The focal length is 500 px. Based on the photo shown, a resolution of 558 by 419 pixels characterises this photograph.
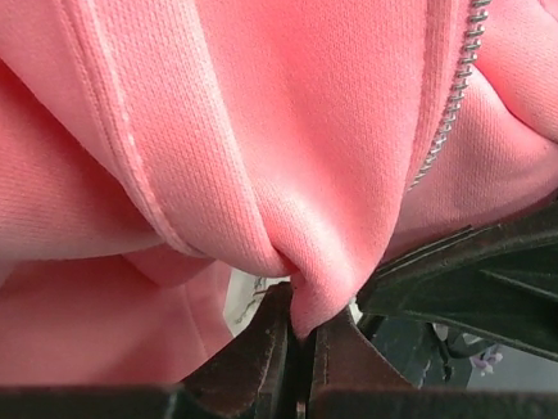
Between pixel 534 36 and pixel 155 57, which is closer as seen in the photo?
pixel 155 57

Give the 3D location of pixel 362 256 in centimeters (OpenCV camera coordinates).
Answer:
(1.8, 1.0, 10.6)

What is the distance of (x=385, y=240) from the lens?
0.108 meters

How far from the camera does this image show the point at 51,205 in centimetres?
9.3

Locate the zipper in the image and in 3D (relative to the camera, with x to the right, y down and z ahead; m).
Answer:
(468,44), at (0.035, -0.030, 0.090)

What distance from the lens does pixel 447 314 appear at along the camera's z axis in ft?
0.511

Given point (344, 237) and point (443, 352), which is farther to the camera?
point (443, 352)

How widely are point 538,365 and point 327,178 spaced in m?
0.676

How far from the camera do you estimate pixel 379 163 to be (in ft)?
0.314

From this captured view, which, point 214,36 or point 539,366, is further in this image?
point 539,366

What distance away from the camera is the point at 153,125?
0.264 feet

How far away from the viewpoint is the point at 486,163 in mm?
129

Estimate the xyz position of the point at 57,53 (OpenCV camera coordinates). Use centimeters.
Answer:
(-3.1, -2.2, 7.4)

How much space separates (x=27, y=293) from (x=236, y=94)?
11.6 cm

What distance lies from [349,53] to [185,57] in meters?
0.028

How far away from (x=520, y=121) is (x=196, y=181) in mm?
89

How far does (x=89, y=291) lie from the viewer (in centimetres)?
17.8

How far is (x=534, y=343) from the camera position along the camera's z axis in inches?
6.30
